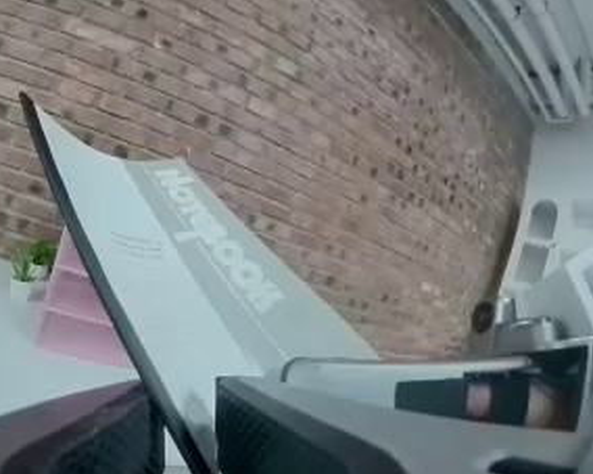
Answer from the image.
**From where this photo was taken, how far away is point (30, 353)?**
Depth: 36.7 centimeters.

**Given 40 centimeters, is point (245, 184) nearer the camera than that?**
No

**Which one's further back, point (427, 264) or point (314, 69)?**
Point (427, 264) is the farther one.

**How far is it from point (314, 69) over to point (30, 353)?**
I'd say 115.4 centimeters.

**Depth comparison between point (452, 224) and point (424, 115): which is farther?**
It's point (452, 224).

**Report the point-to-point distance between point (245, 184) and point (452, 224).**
It's about 123.7 centimeters.

